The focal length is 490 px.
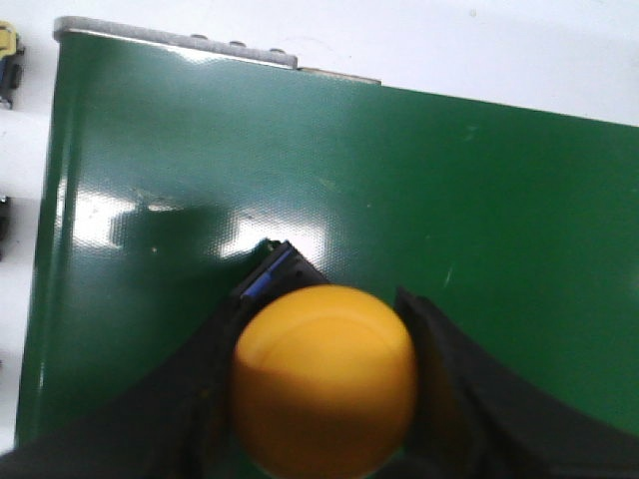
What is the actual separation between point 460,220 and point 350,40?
0.120 m

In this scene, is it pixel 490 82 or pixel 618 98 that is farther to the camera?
pixel 618 98

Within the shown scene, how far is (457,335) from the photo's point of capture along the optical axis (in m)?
0.099

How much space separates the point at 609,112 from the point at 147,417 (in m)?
0.312

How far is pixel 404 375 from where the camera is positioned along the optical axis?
0.102 m

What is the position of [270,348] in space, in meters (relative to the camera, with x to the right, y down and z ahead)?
(-0.010, 0.027, 0.100)

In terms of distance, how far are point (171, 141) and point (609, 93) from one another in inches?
10.28

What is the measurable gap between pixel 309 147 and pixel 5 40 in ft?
0.403

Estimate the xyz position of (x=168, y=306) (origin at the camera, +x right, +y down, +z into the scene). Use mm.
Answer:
(-51, 30, 164)

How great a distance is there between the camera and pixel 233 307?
112mm

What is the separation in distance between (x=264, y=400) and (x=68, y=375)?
3.60 inches

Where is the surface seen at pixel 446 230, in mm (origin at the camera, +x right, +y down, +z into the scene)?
(49, 5, 189)

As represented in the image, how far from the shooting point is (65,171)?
15.9cm

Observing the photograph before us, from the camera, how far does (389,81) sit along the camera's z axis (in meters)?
0.260

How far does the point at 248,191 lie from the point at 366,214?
1.75 inches

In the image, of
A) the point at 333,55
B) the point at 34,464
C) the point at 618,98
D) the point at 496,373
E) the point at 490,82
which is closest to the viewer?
the point at 34,464

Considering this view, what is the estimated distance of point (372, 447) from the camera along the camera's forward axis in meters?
0.098

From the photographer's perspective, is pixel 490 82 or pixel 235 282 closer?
pixel 235 282

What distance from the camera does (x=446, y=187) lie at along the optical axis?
18.9 cm

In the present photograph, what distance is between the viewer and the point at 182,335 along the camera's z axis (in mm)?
165

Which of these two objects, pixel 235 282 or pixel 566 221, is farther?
pixel 566 221

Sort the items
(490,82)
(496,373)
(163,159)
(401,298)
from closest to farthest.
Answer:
1. (496,373)
2. (401,298)
3. (163,159)
4. (490,82)

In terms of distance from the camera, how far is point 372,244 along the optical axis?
182 mm
